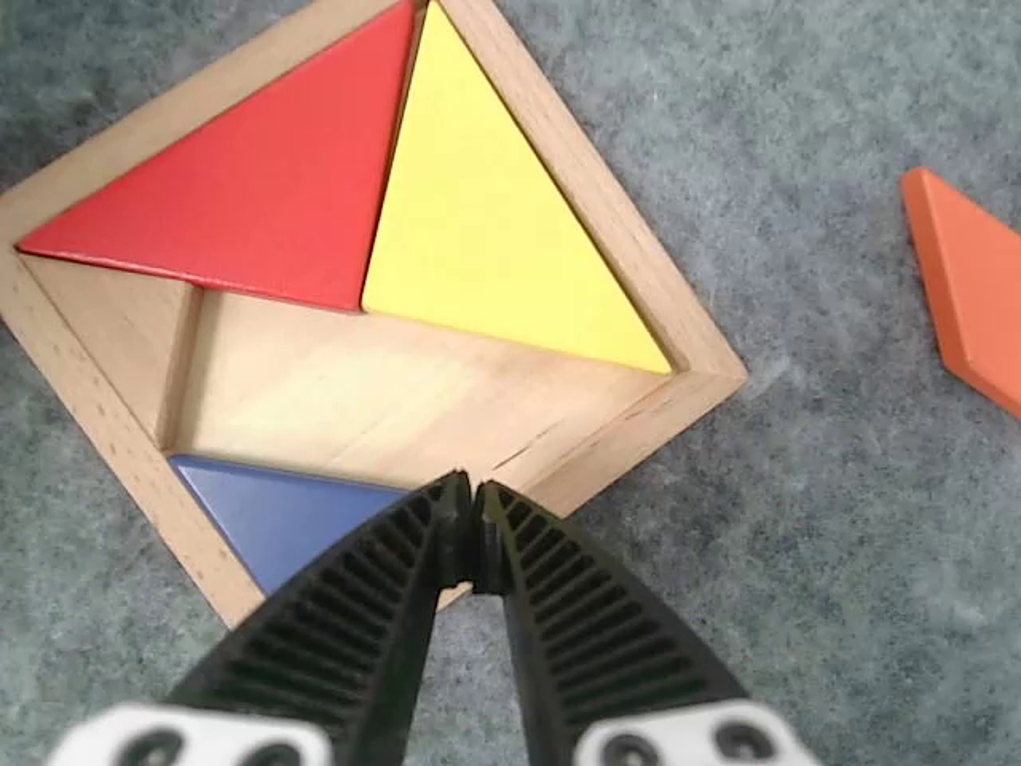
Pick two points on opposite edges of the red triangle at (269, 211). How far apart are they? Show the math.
Physical span: about 4.7 cm
Edge pixels: (213, 120), (330, 307)
Span in pixels = sqrt((330 - 213)^2 + (307 - 120)^2) = 221 px
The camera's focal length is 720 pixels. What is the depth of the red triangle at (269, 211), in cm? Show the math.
Distance from the camera = focal length * physical span / span in pixels = 720 * 4.7 / 221 = 15.3 cm
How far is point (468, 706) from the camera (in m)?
0.163
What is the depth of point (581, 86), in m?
0.175
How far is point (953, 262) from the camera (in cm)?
17.5
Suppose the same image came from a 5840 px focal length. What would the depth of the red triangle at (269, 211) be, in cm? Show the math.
Distance from the camera = focal length * physical span / span in pixels = 5840 * 4.7 / 221 = 124.2 cm
